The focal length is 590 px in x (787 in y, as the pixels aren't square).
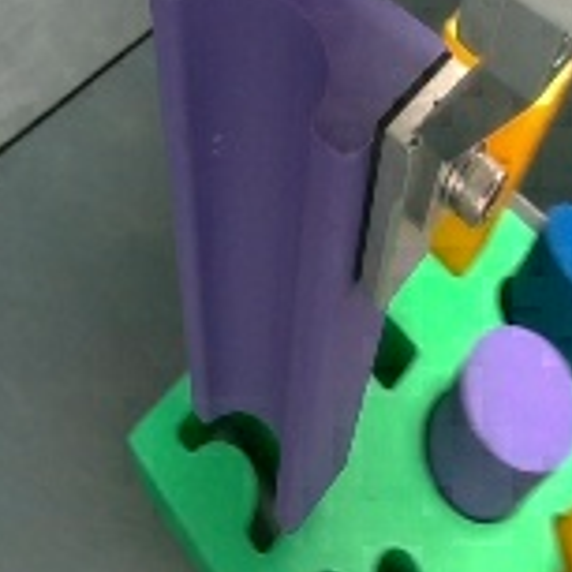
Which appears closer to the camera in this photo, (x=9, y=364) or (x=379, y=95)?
(x=379, y=95)

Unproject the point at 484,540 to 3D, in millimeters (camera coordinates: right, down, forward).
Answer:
(91, 88, 271)

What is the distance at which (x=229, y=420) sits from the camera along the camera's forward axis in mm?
322

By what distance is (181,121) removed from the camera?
0.521 ft

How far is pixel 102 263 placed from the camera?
14.50 inches

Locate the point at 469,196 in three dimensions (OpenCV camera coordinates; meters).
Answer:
(0.035, -0.013, 0.113)

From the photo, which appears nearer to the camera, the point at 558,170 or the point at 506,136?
the point at 506,136

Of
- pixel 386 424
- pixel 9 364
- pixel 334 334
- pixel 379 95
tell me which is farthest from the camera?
pixel 9 364

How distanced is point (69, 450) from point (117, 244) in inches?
4.15

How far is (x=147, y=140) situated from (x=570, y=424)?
299 millimetres

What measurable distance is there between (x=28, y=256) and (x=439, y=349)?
0.254 metres

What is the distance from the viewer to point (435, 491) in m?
0.278

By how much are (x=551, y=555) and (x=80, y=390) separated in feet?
0.829

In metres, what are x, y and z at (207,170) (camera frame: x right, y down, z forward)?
(-0.024, -0.026, 0.175)

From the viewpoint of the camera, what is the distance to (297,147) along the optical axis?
161mm

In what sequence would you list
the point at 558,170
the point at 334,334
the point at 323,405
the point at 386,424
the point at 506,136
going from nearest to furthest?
the point at 334,334 → the point at 323,405 → the point at 506,136 → the point at 386,424 → the point at 558,170

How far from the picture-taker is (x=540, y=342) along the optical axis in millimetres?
258

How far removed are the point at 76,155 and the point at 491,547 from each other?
1.037 ft

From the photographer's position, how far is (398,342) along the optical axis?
322mm

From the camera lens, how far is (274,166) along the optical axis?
16.9 cm

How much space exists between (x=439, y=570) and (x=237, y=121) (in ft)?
0.602

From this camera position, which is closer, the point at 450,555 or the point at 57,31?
the point at 450,555

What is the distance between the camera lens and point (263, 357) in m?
0.231
